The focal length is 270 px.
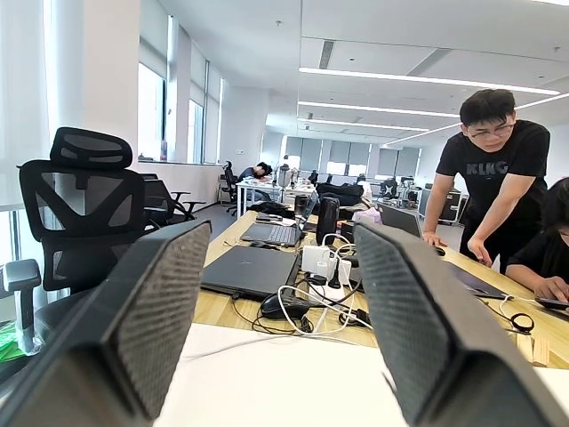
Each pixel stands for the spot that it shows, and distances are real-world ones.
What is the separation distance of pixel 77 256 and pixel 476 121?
1697 mm

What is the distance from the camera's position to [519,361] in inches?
1.76

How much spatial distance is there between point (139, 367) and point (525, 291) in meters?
1.202

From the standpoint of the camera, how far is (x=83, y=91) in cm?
120.9

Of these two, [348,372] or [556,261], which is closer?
[348,372]

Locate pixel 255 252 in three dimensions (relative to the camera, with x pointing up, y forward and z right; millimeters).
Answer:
(-110, 931, -94)

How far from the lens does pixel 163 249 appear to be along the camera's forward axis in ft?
0.228

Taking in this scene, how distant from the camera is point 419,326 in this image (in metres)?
0.061

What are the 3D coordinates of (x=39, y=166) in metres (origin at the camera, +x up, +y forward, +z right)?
(0.203, 1.021, -0.923)

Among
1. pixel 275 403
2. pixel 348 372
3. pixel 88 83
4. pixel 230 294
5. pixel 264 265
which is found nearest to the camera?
pixel 275 403

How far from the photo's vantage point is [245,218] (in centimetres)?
163.1

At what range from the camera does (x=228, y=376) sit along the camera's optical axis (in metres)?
0.398

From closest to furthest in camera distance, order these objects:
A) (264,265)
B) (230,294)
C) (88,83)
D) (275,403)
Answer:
(275,403) → (230,294) → (264,265) → (88,83)

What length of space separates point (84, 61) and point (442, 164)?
1717 millimetres

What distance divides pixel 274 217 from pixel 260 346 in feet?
4.142

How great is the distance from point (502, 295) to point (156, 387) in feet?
3.411

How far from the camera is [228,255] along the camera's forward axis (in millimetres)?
874

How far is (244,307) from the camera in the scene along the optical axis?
0.602m

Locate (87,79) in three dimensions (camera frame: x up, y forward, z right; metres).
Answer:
(0.637, 1.219, -0.883)

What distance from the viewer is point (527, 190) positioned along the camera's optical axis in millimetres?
1127

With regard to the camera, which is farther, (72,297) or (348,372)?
(72,297)

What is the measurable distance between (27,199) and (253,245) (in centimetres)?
83.7
